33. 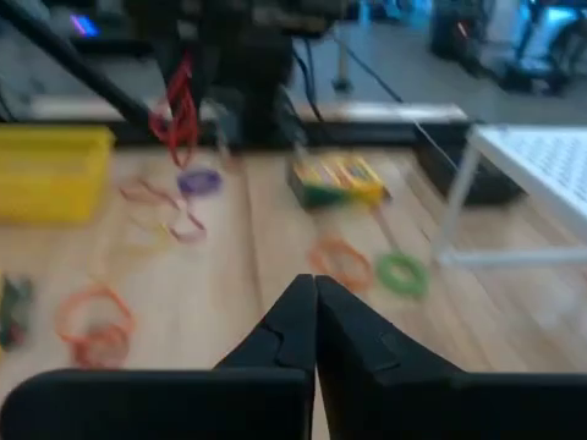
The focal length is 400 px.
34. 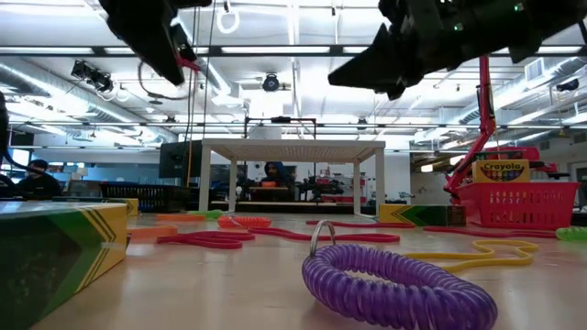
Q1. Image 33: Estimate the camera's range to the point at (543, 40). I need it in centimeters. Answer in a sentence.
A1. The point at (543, 40) sits about 369 cm away.

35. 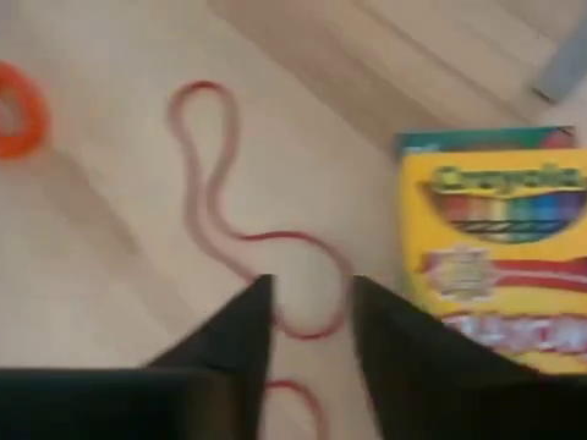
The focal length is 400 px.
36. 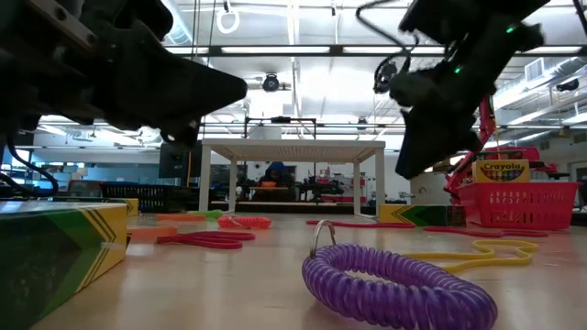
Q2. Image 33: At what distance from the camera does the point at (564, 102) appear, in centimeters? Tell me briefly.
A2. Looks like 349 cm.

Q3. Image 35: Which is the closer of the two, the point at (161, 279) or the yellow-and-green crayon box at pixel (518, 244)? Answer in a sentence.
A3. It's the yellow-and-green crayon box at pixel (518, 244).

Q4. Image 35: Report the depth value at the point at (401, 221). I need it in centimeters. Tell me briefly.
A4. 15 cm.

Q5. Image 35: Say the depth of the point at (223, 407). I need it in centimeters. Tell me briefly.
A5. Estimated at 5 cm.

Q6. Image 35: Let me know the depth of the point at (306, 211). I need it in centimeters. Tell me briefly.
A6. Maybe 18 cm.

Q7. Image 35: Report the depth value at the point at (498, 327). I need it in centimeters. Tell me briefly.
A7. Depth: 13 cm.

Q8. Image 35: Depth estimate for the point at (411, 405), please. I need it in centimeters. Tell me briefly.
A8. Around 7 cm.

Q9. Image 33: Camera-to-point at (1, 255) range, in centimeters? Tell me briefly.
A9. 35 cm.

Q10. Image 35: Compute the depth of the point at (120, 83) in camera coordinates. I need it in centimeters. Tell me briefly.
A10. Depth: 21 cm.

